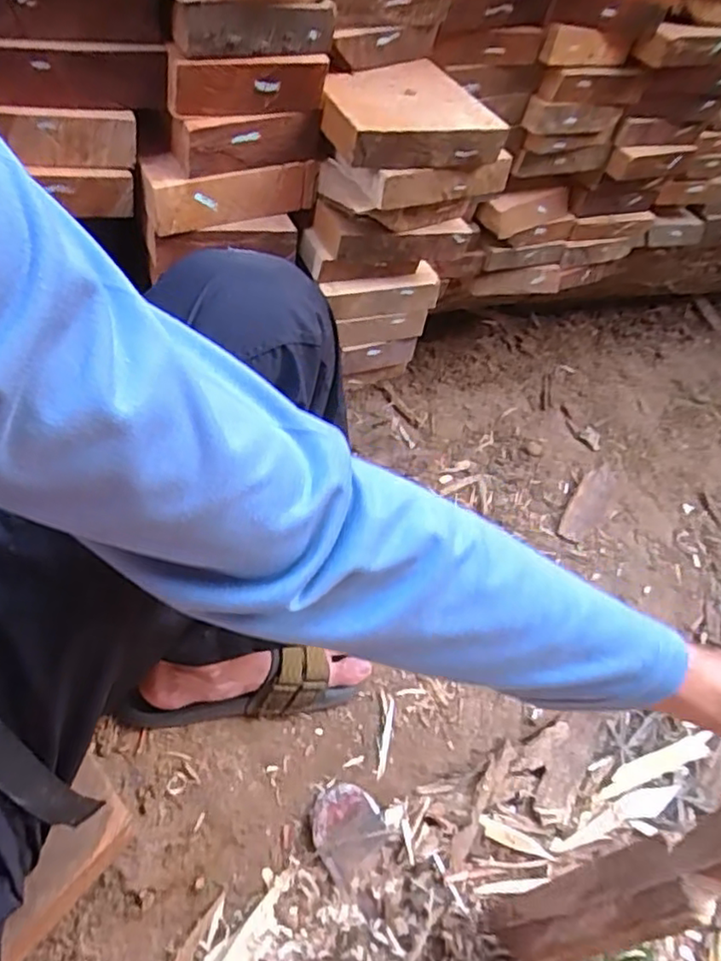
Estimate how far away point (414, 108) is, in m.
0.502
